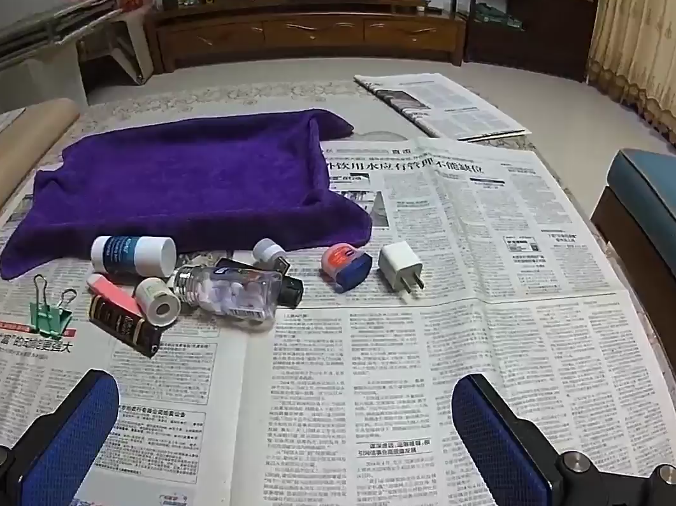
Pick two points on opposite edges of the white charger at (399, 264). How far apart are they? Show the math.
True span ≈ 4.4 cm
Endpoints: (386, 244), (414, 287)
Span in the image = √((414 − 386)² + (287 − 244)²) = 51 px
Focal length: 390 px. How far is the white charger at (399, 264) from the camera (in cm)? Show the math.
Distance from the camera = focal length × true span ÷ span in the image = 390 × 4.4 ÷ 51 = 33.6 cm
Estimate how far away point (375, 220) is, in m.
0.38
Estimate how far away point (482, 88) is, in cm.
170.7
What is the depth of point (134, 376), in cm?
27.5
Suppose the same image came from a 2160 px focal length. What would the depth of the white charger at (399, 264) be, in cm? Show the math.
Distance from the camera = focal length × true span ÷ span in the image = 2160 × 4.4 ÷ 51 = 186.4 cm
